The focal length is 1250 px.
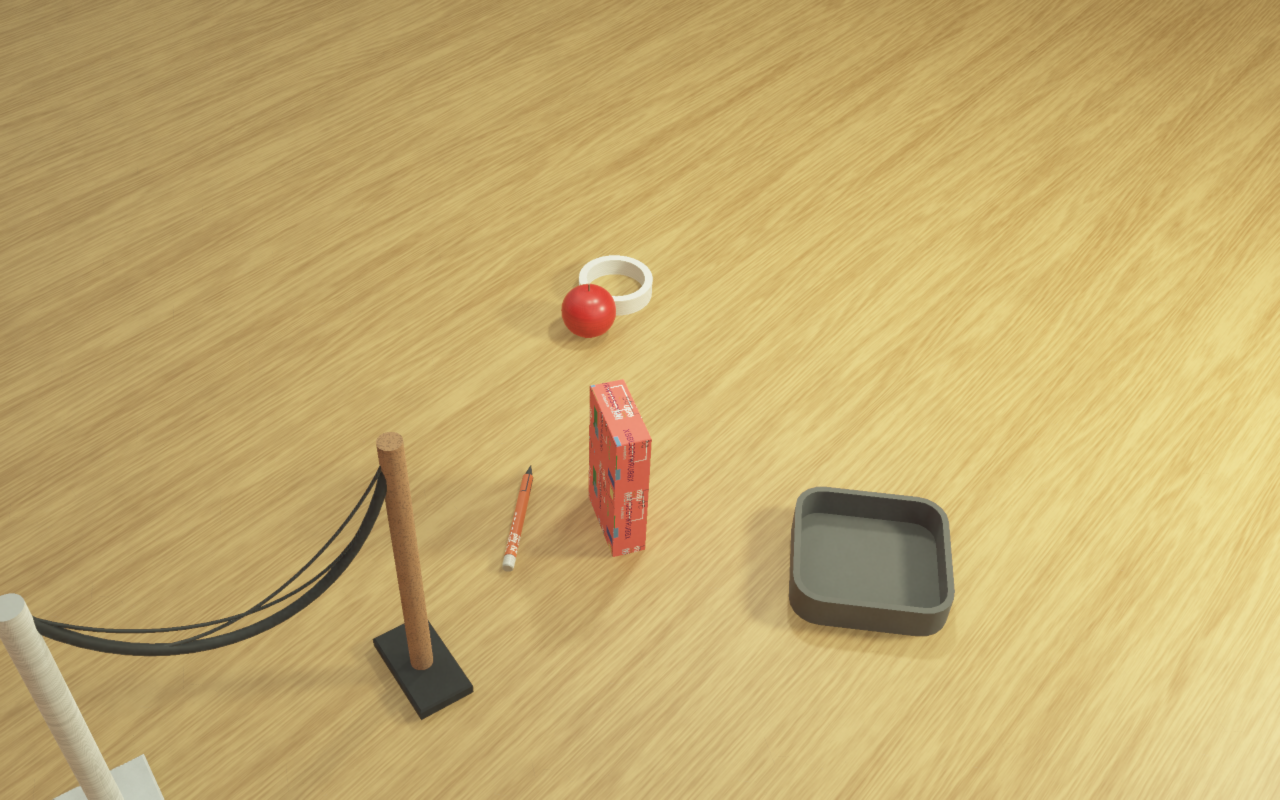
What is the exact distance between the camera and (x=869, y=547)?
4.371 feet

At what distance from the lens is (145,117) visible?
1897 mm

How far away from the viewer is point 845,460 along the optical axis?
1428mm

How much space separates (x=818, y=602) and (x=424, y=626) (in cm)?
38.6

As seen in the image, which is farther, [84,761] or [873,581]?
[873,581]

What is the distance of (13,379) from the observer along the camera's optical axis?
147.5 cm

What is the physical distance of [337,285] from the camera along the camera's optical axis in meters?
1.62

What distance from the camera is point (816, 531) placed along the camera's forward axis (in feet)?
4.42

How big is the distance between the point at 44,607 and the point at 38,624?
1.304 feet

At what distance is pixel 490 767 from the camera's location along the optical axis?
113.3 cm

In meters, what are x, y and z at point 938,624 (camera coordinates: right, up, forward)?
(0.299, -0.225, 1.247)

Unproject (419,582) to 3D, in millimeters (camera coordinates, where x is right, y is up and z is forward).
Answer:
(-195, -162, 1103)

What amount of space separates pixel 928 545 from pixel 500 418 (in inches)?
19.92

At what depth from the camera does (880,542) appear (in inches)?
52.67

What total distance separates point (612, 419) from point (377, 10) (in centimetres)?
125.4

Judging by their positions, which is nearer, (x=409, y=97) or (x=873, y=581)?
(x=873, y=581)

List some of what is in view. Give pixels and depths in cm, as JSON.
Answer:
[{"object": "marker", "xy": [518, 521], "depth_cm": 132.9}]
